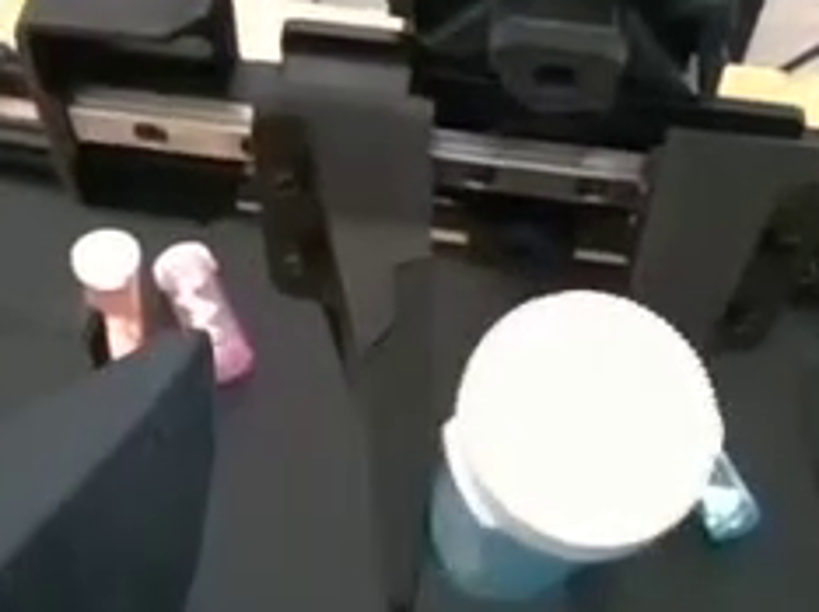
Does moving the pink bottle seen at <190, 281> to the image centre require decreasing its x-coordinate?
no
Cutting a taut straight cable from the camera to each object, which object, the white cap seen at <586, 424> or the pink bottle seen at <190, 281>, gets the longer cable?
the pink bottle
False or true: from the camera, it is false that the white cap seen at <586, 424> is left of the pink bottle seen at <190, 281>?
true
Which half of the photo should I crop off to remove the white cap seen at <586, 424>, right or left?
right
